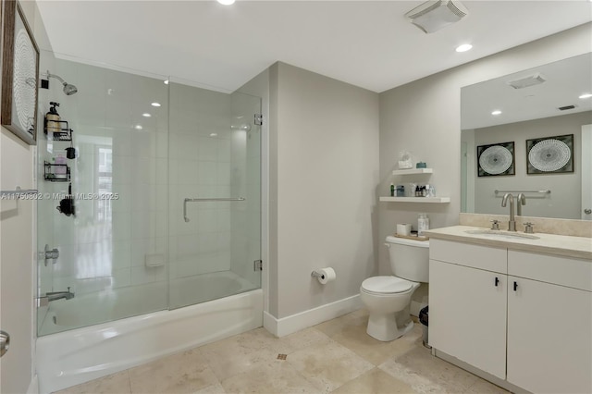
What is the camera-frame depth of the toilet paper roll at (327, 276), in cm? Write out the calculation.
Opposite edges: (317, 275), (336, 275)
True span parallel to the image plane ~ 16.9 cm
Apparent span = 336 - 317 = 19 px
Focal length ~ 280 px
Distance from the camera = focal length * true span / apparent span = 280 * 16.9 / 19 = 249.1 cm
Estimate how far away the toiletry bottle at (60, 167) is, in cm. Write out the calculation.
Opposite edges: (60, 155), (60, 180)
True span parallel to the image plane ~ 17.9 cm
Apparent span = 180 - 155 = 25 px
Distance from the camera = focal length * true span / apparent span = 280 * 17.9 / 25 = 200.5 cm
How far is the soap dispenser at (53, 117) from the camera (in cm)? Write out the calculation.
Opposite edges: (50, 101), (52, 132)
True span parallel to the image plane ~ 21.0 cm
Apparent span = sqrt((52 - 50)**2 + (132 - 101)**2) = 31 px
Distance from the camera = focal length * true span / apparent span = 280 * 21.0 / 31 = 189.7 cm
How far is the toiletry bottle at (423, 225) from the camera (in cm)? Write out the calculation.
Opposite edges: (423, 213), (423, 236)
True span parallel to the image plane ~ 21.0 cm
Apparent span = 236 - 213 = 23 px
Distance from the camera = focal length * true span / apparent span = 280 * 21.0 / 23 = 255.7 cm
